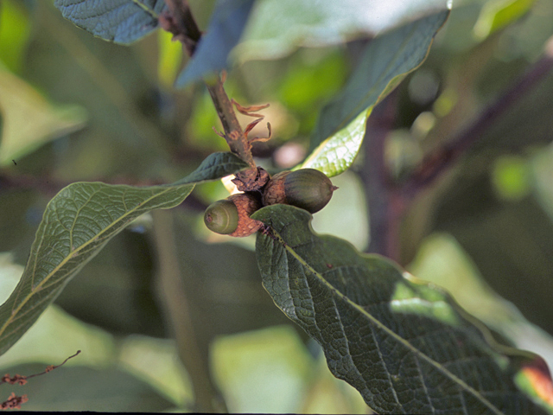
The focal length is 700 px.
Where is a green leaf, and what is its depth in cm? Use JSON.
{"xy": [368, 92], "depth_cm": 18.0}
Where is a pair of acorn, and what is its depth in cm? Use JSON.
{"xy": [273, 193], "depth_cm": 15.7}
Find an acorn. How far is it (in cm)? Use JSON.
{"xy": [299, 189], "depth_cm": 15.1}
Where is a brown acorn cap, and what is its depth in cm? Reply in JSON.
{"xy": [244, 213], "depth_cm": 15.6}
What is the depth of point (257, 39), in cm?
24.0
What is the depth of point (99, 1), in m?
0.159
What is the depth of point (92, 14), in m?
0.158
